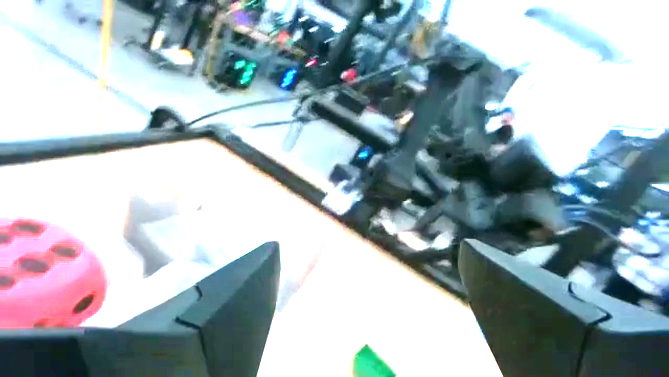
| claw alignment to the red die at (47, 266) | left 186 millimetres; down 56 millimetres |
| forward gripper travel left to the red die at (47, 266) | 78 millimetres |
